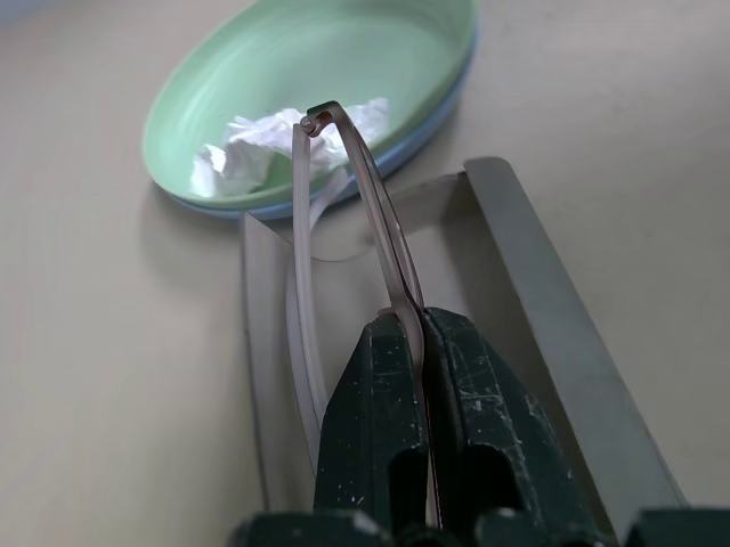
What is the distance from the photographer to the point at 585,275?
0.154 metres

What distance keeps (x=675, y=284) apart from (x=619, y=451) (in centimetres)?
6.3

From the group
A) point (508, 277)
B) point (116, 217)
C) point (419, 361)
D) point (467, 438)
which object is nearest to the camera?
point (467, 438)

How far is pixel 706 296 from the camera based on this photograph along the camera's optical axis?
0.139 m

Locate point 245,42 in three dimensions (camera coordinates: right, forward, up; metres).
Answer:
(-0.081, 0.300, 0.158)

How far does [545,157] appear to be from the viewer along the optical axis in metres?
0.182

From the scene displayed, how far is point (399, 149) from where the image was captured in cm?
19.0

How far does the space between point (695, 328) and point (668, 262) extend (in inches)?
0.93

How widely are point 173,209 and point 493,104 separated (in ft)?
0.589

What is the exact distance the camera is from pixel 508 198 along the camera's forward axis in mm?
159

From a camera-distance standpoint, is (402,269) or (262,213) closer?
(402,269)

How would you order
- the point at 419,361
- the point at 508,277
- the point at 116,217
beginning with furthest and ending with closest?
the point at 116,217
the point at 508,277
the point at 419,361

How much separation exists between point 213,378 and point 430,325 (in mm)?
134

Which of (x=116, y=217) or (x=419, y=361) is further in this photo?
(x=116, y=217)

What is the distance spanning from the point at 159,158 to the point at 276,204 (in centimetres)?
9.7

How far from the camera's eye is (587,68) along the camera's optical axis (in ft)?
0.644

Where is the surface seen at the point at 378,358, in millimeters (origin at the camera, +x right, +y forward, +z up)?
(2, 76, -14)

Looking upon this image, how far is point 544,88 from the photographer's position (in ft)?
0.651

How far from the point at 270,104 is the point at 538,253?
0.632 ft

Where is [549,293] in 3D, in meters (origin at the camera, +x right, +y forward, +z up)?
(0.055, 0.136, -0.005)

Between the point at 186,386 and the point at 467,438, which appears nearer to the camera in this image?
the point at 467,438

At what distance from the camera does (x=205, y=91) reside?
287 millimetres

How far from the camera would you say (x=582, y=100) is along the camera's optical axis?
0.189m
